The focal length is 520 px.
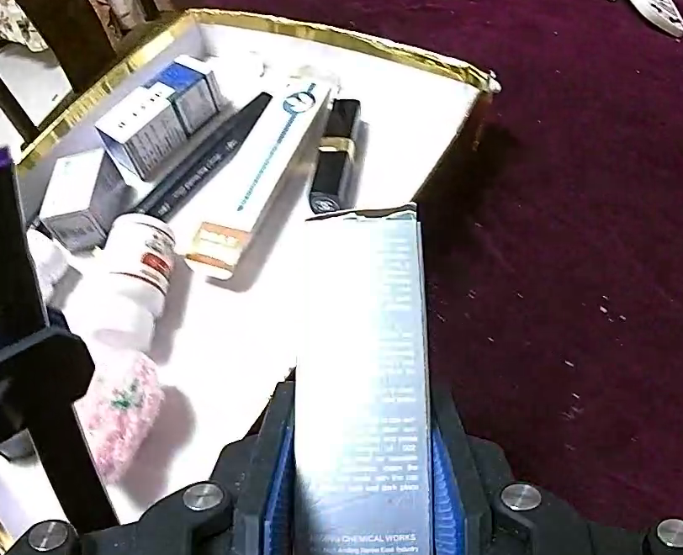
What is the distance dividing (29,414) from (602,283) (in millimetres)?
234

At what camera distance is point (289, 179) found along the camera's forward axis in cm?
27.8

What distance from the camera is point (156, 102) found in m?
0.28

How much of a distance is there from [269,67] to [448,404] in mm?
294

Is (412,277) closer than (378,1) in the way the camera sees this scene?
Yes

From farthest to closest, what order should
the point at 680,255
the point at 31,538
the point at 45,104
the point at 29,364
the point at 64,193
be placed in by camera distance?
the point at 45,104, the point at 64,193, the point at 680,255, the point at 29,364, the point at 31,538

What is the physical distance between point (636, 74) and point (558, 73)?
0.197ft

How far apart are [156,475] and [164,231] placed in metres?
0.11

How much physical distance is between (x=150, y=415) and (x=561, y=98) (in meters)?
0.29

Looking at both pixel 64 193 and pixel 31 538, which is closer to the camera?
pixel 31 538

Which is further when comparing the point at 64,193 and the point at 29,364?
the point at 64,193

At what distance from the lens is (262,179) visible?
261 mm

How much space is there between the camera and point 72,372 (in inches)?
4.25

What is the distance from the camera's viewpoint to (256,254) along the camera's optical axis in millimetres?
259

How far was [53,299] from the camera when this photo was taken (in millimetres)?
260

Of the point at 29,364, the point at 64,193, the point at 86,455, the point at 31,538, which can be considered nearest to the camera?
the point at 31,538

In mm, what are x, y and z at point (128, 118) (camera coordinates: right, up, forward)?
(-128, 94, 280)

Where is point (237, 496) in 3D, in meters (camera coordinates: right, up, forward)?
(-0.018, -0.037, 0.081)

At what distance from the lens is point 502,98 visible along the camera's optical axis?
297mm

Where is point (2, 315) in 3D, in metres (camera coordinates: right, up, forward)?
(-0.080, -0.009, 0.103)

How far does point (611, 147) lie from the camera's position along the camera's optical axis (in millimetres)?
266

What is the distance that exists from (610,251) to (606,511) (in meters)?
0.13

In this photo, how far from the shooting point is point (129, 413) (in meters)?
0.20
